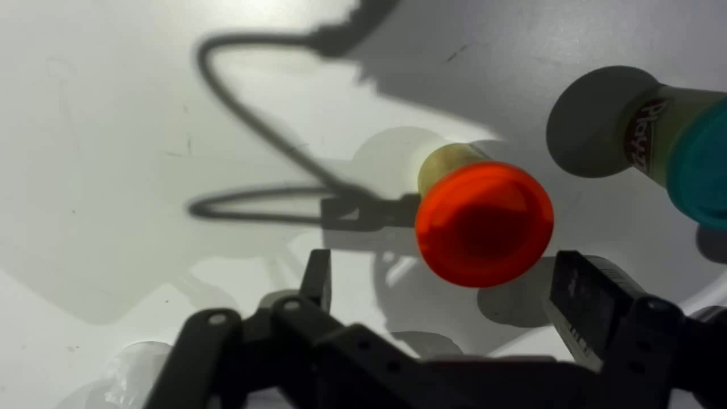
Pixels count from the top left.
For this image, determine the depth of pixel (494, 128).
From the viewpoint of this photo, pixel (494, 128) is 20 centimetres away.
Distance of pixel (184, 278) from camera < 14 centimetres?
no
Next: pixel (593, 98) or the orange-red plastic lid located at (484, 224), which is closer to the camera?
Looking at pixel (593, 98) and the orange-red plastic lid located at (484, 224), what sits nearer the lens is the orange-red plastic lid located at (484, 224).
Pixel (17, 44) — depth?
The depth of pixel (17, 44) is 18 centimetres.
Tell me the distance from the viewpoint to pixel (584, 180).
Pixel (584, 180) lies at roughly 21 centimetres from the camera.
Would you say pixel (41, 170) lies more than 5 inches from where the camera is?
yes
